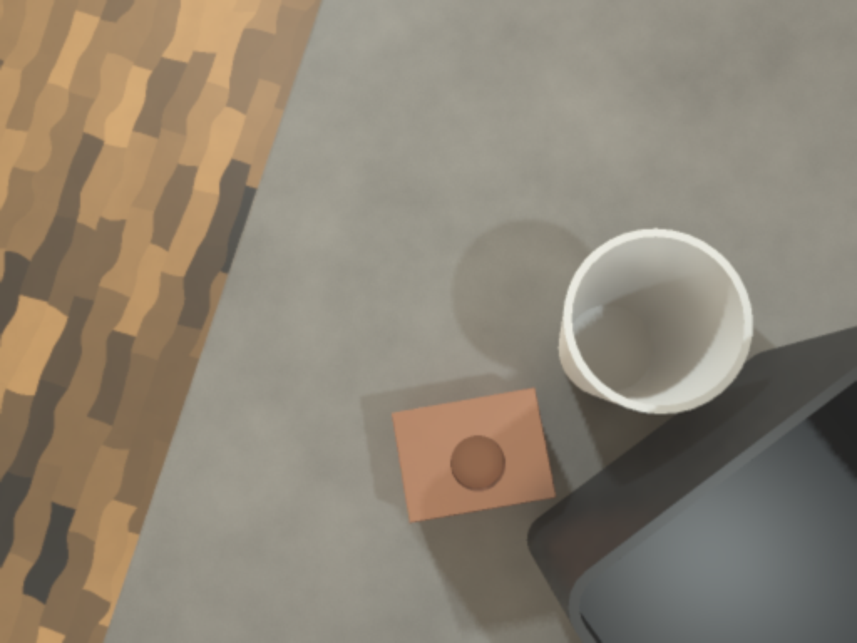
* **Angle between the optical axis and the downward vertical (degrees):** 9°
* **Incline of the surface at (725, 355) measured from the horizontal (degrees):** 83°
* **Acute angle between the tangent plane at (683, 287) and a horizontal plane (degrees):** 84°
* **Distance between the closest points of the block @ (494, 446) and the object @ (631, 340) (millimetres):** 17 mm
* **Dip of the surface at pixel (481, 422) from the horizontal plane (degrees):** 0°
